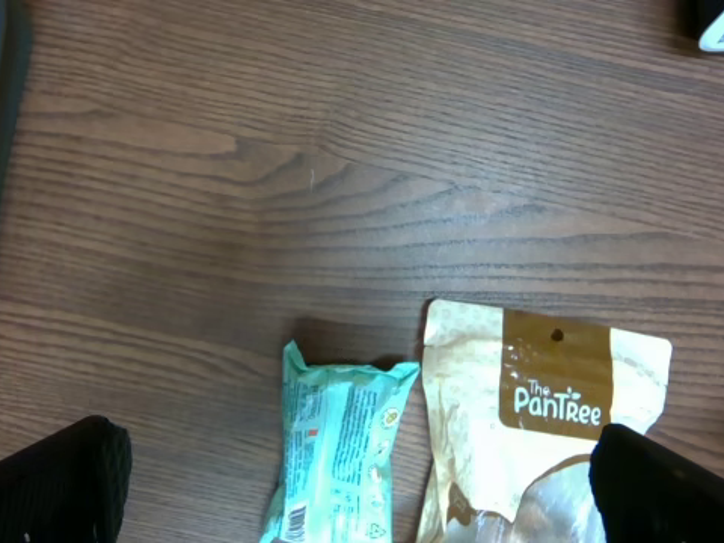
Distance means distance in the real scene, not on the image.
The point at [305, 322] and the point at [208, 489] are 12.1cm apart.
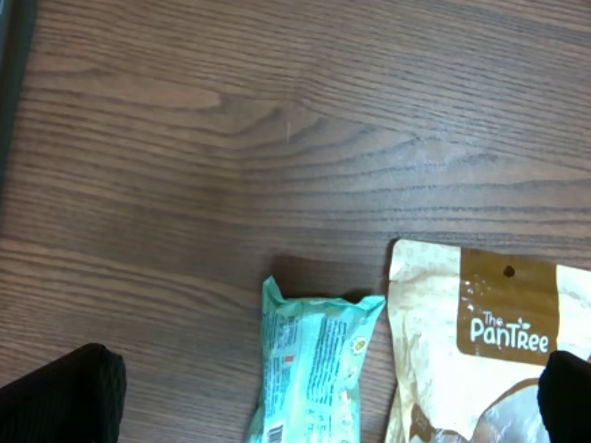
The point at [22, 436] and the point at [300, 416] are 23.5cm apart.
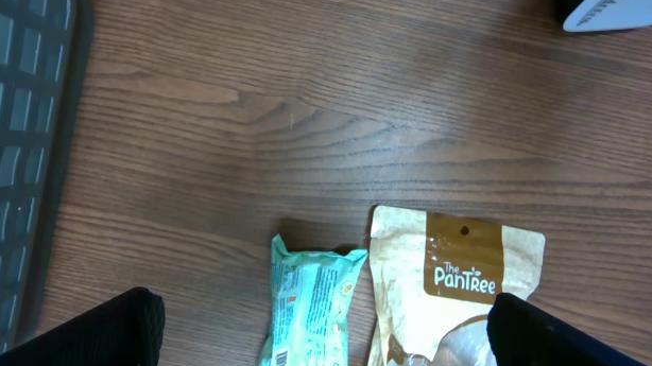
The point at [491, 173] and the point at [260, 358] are 25.3cm apart.
